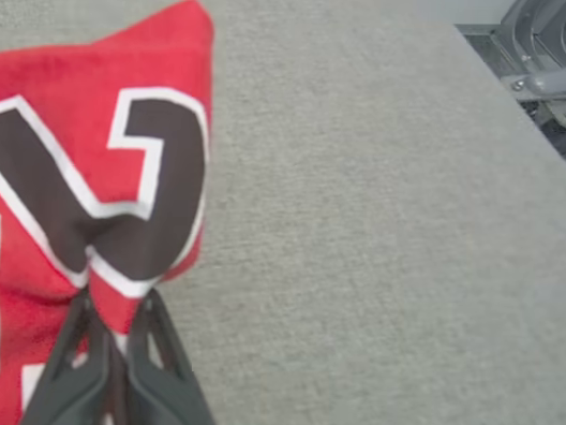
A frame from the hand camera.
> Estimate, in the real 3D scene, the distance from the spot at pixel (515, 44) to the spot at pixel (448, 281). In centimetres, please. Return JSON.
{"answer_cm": 79.0}
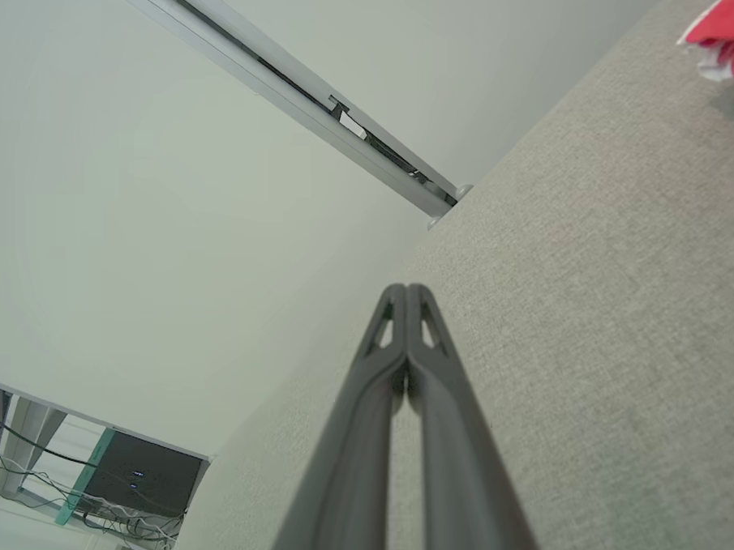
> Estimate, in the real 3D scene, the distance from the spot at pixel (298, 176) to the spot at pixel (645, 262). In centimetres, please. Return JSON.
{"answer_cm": 58.7}
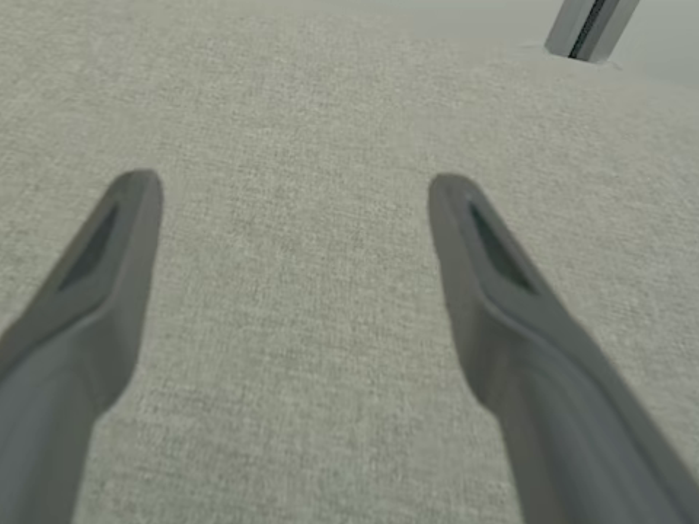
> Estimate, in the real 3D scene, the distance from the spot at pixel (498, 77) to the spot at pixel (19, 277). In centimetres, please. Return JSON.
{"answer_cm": 25.1}
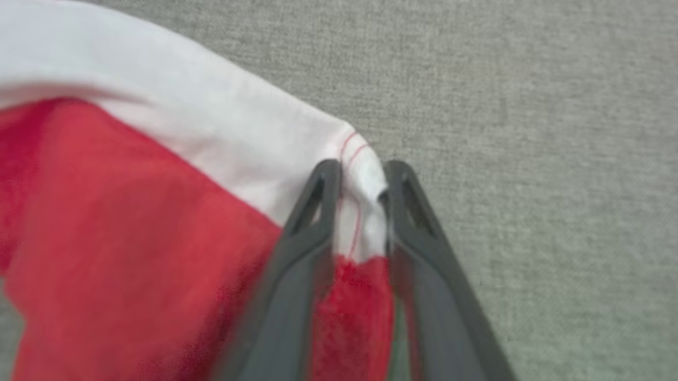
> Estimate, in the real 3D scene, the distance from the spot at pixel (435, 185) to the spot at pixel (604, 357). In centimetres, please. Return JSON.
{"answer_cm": 5.0}
